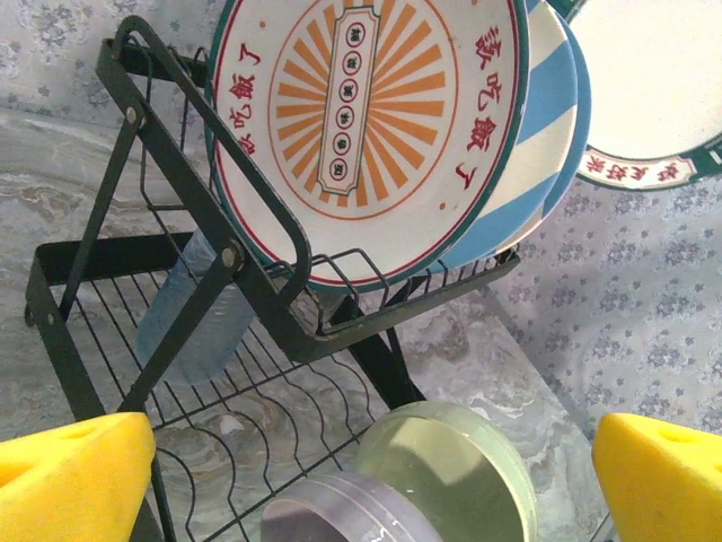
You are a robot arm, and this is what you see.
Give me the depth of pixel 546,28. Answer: 24.8 cm
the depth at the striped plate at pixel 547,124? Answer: 24.7 cm
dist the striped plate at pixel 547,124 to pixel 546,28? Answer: 5.5 cm
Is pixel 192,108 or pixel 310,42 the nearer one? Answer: pixel 310,42
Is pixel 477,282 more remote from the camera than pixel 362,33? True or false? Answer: true
